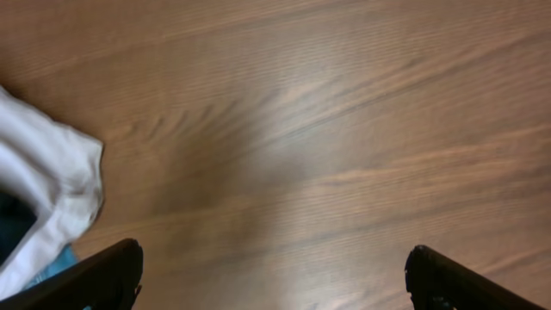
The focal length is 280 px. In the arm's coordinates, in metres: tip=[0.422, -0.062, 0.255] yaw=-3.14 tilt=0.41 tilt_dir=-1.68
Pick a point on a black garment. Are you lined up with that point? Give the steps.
Black garment: pixel (18, 218)
Where the gripper would land: (265, 172)
Offset right in the picture ≈ -0.224 m
Offset up in the picture ≈ -0.033 m
Picture right, in the arm's axes = (cos(yaw), sin(yaw)) = (cos(-3.14), sin(-3.14)) = (-1.000, -0.002)
Picture up, in the arm's axes = (-sin(yaw), cos(yaw)) = (0.002, -1.000)
Move = offset right * picture right + offset up * picture up = -0.224 * (-1.000, -0.002) + (-0.033) * (0.002, -1.000) = (0.224, 0.033) m
Target = tip + move = (0.422, -0.062) + (0.224, 0.033) = (0.646, -0.029) m
Distance to move = sqrt(0.224^2 + 0.033^2) = 0.226 m
Lined up (within 0.02 m)? 0.226 >= 0.02, so no
